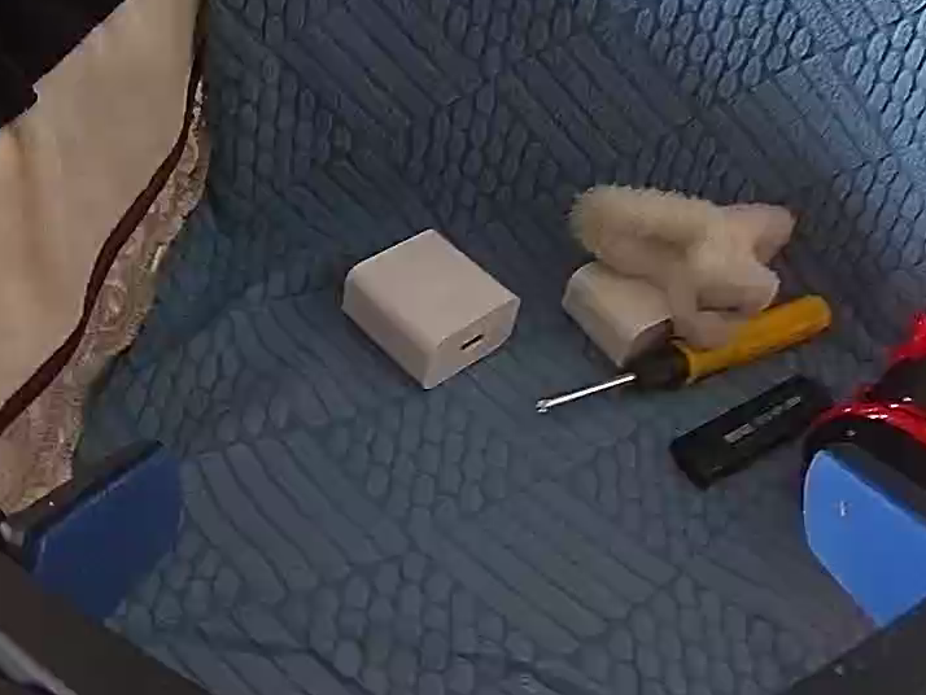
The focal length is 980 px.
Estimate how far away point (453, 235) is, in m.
0.43
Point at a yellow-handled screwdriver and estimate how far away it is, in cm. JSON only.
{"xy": [783, 327], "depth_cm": 42.7}
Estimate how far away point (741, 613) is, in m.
0.32
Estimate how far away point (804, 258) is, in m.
0.44
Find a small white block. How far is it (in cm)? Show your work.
Location: (416, 297)
Opposite edges: (378, 254), (482, 355)
Apparent size = sqrt((482 - 378)**2 + (355 - 254)**2) = 145 px
Real size ~ 5.8 cm
Distance from the camera = focal length * real size / apparent size = 980 * 5.8 / 145 = 39.2 cm
